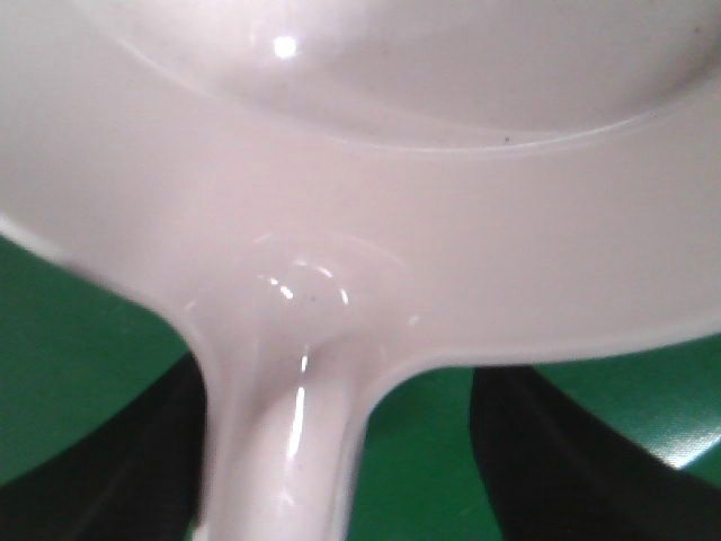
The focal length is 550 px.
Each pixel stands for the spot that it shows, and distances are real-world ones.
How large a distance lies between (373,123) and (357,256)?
0.031 meters

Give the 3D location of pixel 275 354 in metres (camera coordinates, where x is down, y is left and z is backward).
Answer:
(0.019, 0.012, -0.097)

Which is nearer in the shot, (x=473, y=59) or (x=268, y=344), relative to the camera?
(x=268, y=344)

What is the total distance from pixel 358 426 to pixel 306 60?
0.075m

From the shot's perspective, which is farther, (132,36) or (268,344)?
(132,36)

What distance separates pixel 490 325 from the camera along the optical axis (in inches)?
4.07

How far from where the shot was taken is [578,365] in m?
0.172

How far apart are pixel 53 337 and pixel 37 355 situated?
1.3 cm

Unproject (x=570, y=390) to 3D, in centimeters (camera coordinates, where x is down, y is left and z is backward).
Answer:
(4.7, -7.2, -18.0)

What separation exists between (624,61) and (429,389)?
117mm

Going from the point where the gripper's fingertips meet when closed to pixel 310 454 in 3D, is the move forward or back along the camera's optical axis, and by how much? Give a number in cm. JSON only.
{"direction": "back", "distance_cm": 2.8}

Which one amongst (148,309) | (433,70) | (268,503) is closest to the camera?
(268,503)

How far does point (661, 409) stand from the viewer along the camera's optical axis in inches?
7.08

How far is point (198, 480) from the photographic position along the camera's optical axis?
104mm

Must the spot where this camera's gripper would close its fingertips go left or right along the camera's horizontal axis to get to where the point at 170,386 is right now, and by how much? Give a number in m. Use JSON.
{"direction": "left", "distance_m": 0.031}

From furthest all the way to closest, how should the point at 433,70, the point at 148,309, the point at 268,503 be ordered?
the point at 148,309 → the point at 433,70 → the point at 268,503

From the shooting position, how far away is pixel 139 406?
0.297 ft

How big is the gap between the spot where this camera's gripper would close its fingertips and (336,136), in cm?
5.4

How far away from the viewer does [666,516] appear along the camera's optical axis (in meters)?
0.062

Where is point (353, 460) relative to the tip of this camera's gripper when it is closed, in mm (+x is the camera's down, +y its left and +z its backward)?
(45, -2, -75)

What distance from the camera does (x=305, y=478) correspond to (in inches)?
3.61

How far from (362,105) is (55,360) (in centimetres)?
16.2

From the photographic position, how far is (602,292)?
103 mm

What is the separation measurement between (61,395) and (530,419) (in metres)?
0.195

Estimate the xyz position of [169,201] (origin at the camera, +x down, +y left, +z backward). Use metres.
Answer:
(-0.008, 0.034, -0.108)

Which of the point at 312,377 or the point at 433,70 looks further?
the point at 433,70

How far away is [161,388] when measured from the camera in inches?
3.81
